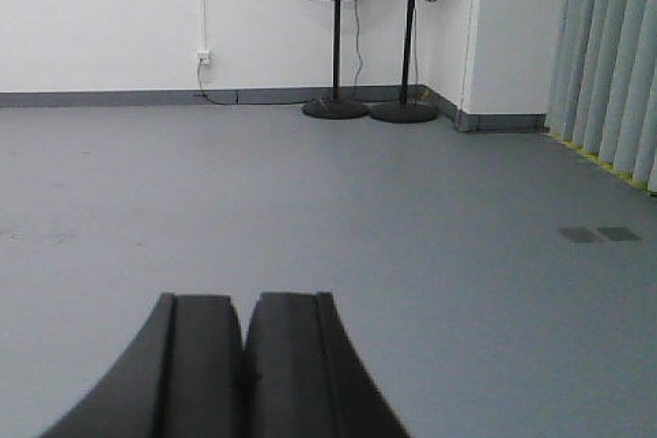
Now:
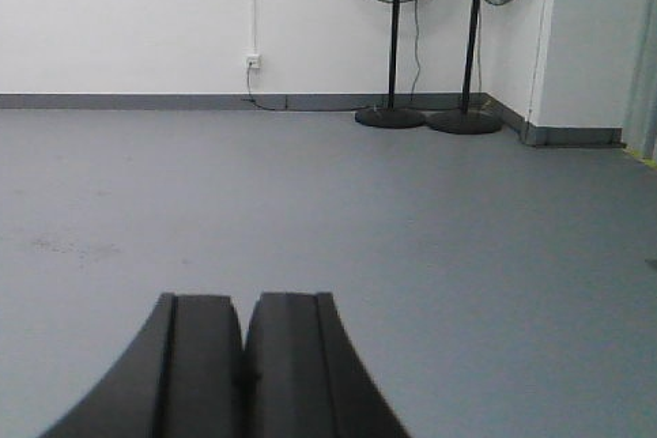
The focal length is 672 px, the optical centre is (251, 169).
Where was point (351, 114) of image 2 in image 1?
[299, 107]
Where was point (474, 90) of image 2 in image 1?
[412, 82]
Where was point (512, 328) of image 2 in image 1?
[438, 291]
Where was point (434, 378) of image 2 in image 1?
[367, 335]
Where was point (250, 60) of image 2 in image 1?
[201, 56]
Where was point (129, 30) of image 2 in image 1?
[82, 29]
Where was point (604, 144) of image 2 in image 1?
[530, 129]
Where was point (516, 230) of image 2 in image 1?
[446, 207]
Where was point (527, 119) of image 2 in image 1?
[459, 107]
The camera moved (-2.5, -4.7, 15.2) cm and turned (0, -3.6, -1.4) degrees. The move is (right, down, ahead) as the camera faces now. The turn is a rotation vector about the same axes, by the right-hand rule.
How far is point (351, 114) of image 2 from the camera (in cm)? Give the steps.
Match in image 1: (299, 107)
Lens distortion: small
Without the rotation = (299, 107) rotated by (0, 3.6, 1.4) degrees = (343, 108)
Parallax in x = 343 - 351 = -8 px, too small to triangulate
Depth by eye ≈ 390.7 cm
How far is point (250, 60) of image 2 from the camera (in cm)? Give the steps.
Match in image 1: (201, 56)
Lens distortion: small
Without the rotation = (201, 56) rotated by (0, 3.6, 1.4) degrees = (246, 56)
Parallax in x = 246 - 250 = -4 px, too small to triangulate
Depth by eye ≈ 395.0 cm
